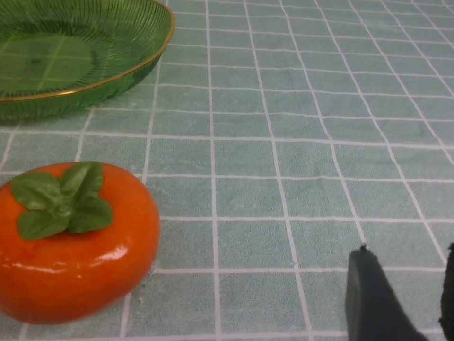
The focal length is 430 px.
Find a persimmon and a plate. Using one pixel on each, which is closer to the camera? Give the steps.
Persimmon: pixel (61, 238), depth ≈ 19.0 cm
Plate: pixel (36, 58), depth ≈ 39.6 cm
Comparison: 19.0 < 39.6
Closer to the camera: persimmon
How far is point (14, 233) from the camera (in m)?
0.188
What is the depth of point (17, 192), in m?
0.202
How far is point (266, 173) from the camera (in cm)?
31.4
